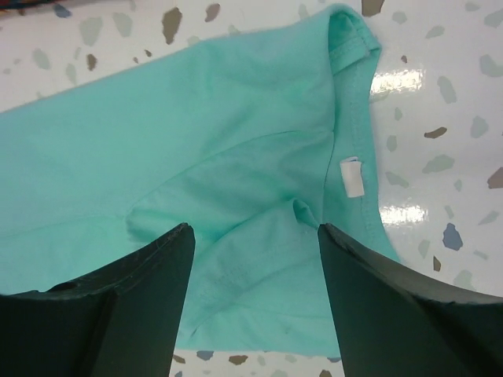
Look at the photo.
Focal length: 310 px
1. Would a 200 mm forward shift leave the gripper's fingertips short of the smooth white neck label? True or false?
false
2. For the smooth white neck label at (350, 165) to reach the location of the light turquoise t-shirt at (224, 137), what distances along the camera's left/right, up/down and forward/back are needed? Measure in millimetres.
93 mm left, 23 mm up, 12 mm forward
